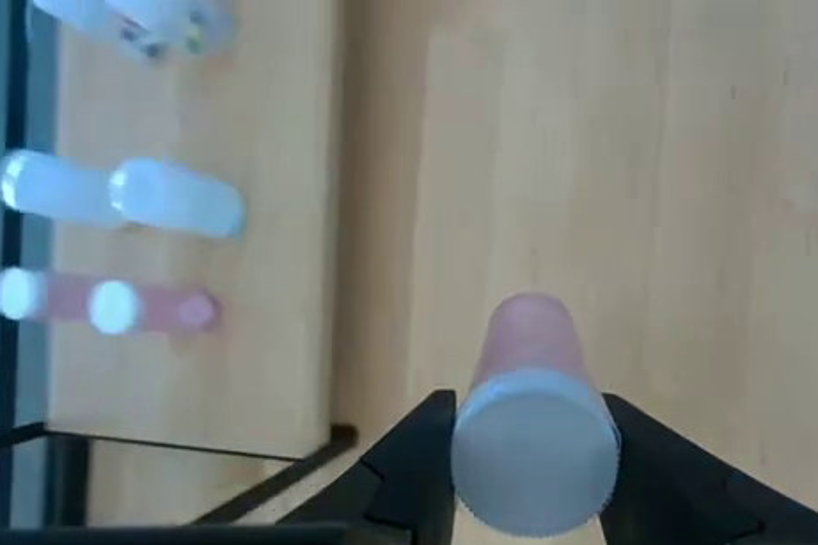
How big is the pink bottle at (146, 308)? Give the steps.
Physical size ~ 6.6 cm
Opposite edges: (87, 308), (217, 308)
Apparent size = 217 - 87 = 130 px
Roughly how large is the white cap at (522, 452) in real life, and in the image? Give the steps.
Physical size ~ 2.5 cm
Opposite edges: (451, 452), (618, 452)
Apparent size = 618 - 451 = 167 px
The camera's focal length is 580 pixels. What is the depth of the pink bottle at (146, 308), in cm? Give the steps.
Depth = focal length * physical size / apparent size = 580 * 6.6 / 130 = 29.4 cm
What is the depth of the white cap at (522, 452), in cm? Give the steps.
Depth = focal length * physical size / apparent size = 580 * 2.5 / 167 = 8.7 cm
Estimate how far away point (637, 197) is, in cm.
31.6
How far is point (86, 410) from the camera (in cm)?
36.1
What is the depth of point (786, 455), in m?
0.297
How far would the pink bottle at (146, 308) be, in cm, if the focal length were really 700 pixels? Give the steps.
Depth = focal length * physical size / apparent size = 700 * 6.6 / 130 = 35.5 cm
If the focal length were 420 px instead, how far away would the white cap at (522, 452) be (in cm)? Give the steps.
Depth = focal length * physical size / apparent size = 420 * 2.5 / 167 = 6.3 cm
